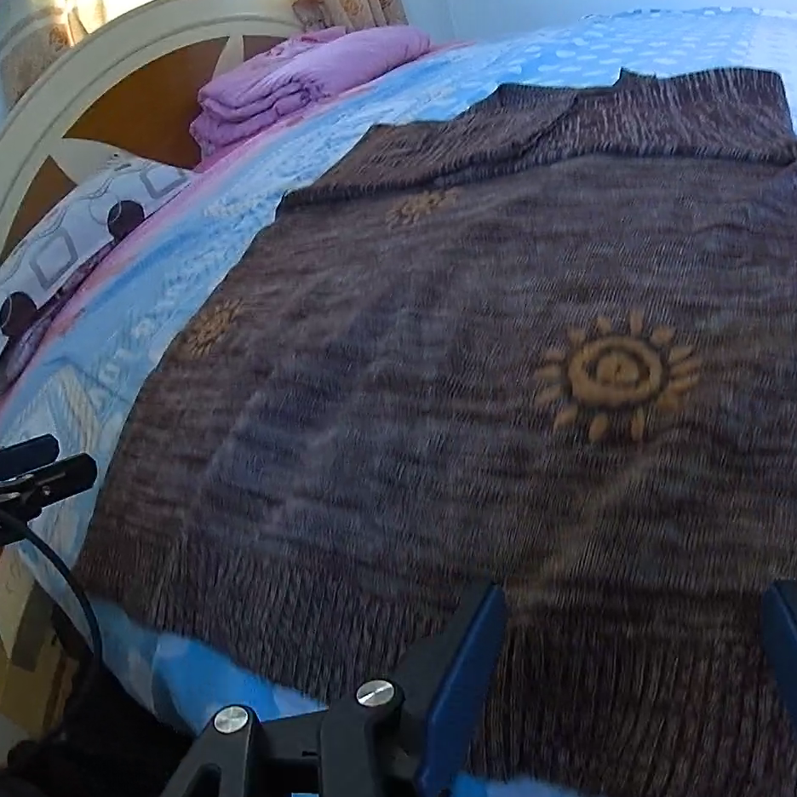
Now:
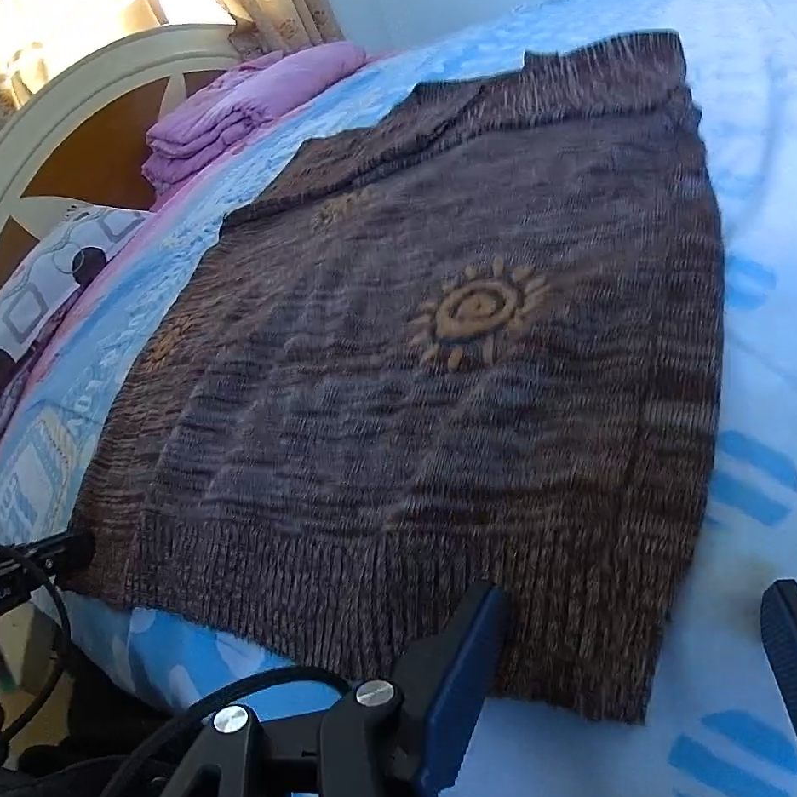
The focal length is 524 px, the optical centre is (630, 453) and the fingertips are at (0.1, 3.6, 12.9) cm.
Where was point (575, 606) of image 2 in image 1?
[748, 724]
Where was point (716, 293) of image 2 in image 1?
out of view
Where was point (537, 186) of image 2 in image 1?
[664, 232]
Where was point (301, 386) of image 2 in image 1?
[397, 422]
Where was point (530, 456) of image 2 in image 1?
[690, 556]
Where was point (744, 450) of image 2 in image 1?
out of view
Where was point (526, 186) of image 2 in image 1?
[651, 230]
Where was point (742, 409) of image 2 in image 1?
out of view
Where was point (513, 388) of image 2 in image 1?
[676, 480]
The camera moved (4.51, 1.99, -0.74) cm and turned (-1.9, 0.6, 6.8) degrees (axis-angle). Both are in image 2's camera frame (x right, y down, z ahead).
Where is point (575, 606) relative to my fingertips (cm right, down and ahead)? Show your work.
Match in image 1: (748, 724)
Lens distortion: too large to triangulate
Depth by eye ≈ 11.6 cm
Right of the camera = (x - centre x) · depth / focal length = (575 - 630) · 11.6 / 524 = -1.2 cm
Down from the camera = (y - centre y) · depth / focal length = (606 - 453) · 11.6 / 524 = 3.4 cm
From the fingertips = (right, down, depth) - fingertips = (-1.2, 3.4, 11.6) - (0.1, 3.6, 12.9) = (-1.3, -0.2, -1.3) cm
Between the fingers? yes
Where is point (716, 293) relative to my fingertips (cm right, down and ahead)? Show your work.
Match in image 1: out of view, so can't triangulate
Depth by eye ≈ 16.1 cm
Right of the camera ≈ 2.7 cm
Down from the camera ≈ -5.1 cm
From the fingertips = (right, down, depth) - fingertips = (2.7, -5.1, 16.1) - (0.1, 3.6, 12.9) = (2.6, -8.7, 3.2) cm
Between the fingers? no
